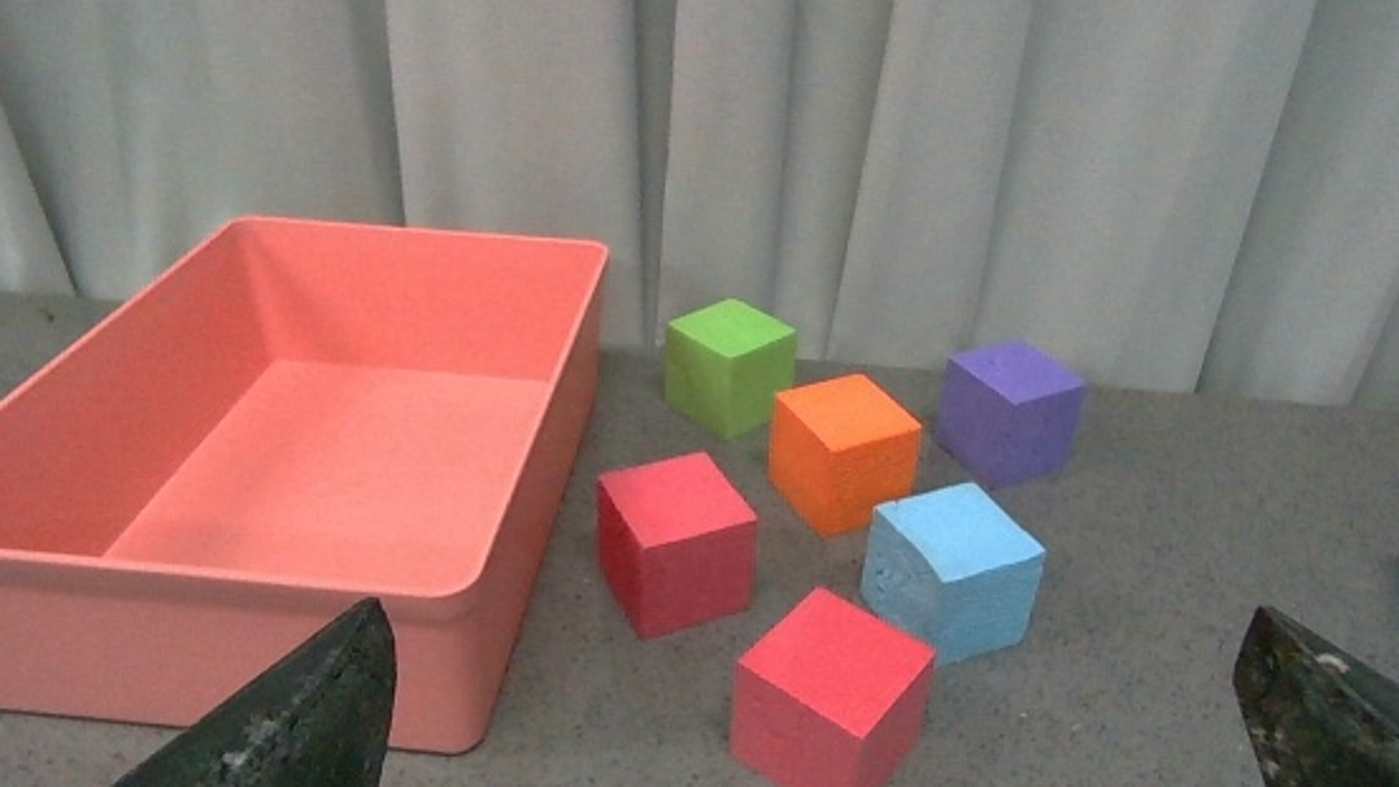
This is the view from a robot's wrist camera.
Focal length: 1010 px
[INFO] the purple cube depth: 578 millimetres
[INFO] the purple cube physical width: 79 millimetres
